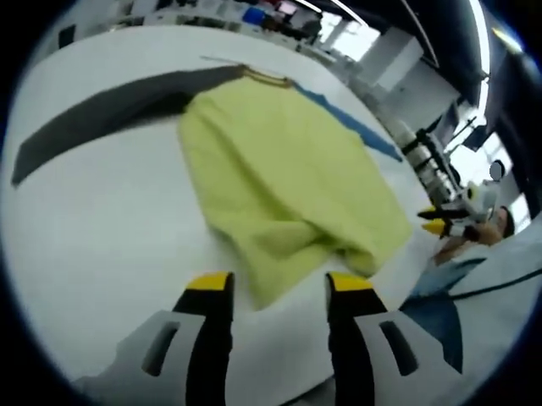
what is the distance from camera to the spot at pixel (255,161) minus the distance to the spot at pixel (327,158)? -2.8 in
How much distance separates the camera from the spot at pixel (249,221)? 5.8 in
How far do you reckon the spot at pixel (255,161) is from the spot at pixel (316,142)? 5.0 in
